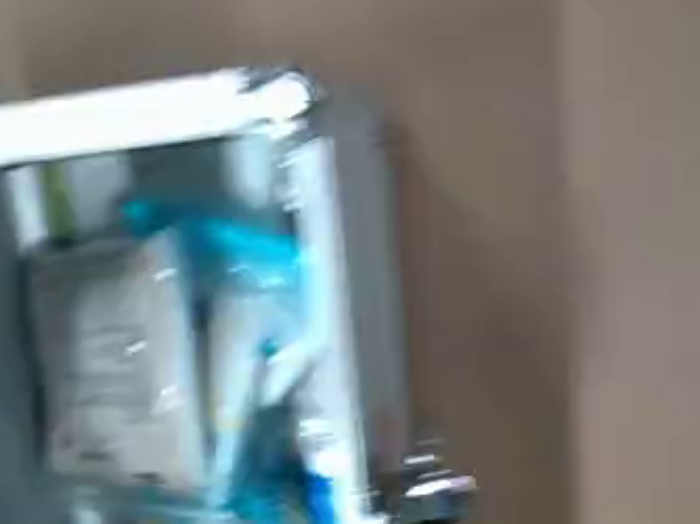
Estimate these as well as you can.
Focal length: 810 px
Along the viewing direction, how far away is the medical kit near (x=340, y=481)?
Approx. 217 millimeters
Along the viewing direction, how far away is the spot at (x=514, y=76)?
Approx. 308 millimeters
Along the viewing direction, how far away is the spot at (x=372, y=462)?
Approx. 226 millimeters
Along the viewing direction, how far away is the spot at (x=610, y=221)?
Approx. 311 millimeters
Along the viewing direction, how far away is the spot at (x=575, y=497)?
Approx. 330 millimeters
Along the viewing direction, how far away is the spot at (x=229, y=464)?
Approx. 317 millimeters
